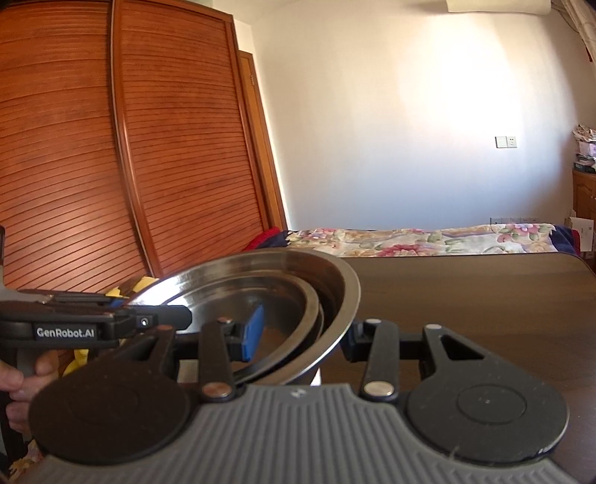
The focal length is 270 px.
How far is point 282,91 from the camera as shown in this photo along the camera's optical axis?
2.091 metres

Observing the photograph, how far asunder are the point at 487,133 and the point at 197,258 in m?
1.920

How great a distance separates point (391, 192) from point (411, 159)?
29.5 cm

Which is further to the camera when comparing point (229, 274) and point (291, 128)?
point (291, 128)

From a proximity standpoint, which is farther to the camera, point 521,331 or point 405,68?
point 405,68

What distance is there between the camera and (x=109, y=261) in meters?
0.758

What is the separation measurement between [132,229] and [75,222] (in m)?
0.221

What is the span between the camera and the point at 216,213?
3.778 feet

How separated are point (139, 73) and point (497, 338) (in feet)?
4.020

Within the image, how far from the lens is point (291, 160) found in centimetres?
229.0

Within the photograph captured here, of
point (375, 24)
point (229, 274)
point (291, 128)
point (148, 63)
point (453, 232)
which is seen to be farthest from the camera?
point (291, 128)

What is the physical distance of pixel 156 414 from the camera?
0.157 ft

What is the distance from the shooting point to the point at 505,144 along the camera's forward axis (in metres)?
1.411

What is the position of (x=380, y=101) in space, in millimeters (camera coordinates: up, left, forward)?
(1051, -578, 1758)

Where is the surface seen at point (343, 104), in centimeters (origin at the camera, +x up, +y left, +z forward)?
(107.5, -32.5, 189.8)

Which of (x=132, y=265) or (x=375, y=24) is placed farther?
(x=375, y=24)

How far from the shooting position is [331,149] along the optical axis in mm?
2083

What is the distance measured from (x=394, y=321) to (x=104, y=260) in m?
0.880

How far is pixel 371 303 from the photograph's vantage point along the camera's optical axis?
1.071 feet

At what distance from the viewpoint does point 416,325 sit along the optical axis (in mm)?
265

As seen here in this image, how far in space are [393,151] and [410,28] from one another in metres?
0.999

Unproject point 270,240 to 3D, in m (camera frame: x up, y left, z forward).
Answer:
(0.026, 0.151, 1.349)

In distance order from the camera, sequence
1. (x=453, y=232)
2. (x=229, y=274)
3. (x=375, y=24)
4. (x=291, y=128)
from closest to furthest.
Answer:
(x=229, y=274) → (x=453, y=232) → (x=375, y=24) → (x=291, y=128)
